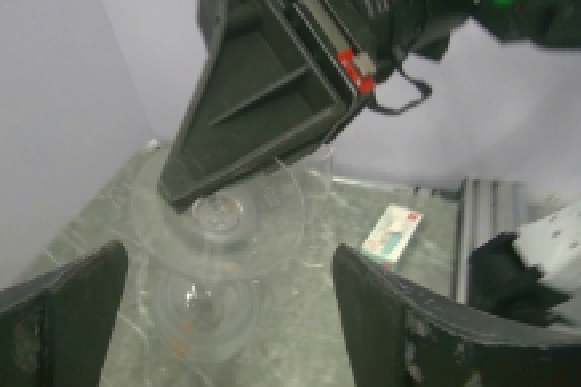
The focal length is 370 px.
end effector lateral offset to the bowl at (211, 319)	4.4 cm to the left
